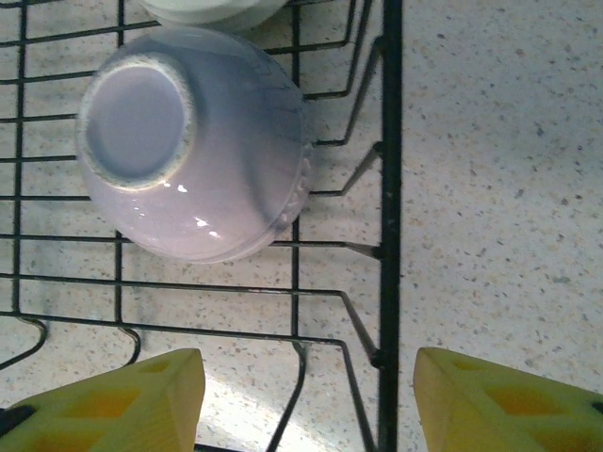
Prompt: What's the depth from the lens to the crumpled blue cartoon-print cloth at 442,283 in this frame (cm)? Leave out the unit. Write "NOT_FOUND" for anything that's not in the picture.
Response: NOT_FOUND

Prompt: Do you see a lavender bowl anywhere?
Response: Yes

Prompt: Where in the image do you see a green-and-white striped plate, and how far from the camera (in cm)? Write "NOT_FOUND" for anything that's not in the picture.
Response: NOT_FOUND

